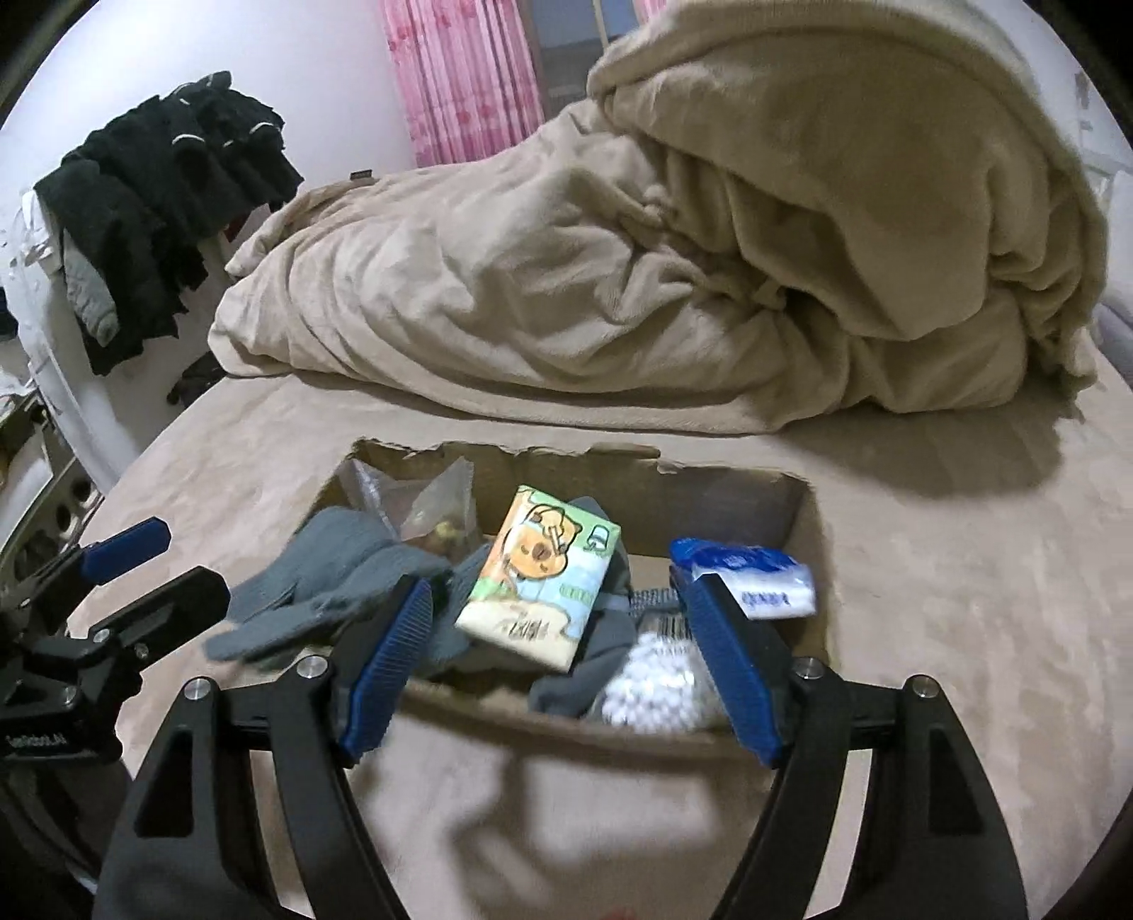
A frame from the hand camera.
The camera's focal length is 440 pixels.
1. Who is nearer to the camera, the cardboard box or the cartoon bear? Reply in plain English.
Pretty sure it's the cartoon bear.
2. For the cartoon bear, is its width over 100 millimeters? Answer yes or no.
no
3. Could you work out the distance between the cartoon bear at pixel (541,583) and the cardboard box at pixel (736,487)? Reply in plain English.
~104 millimeters
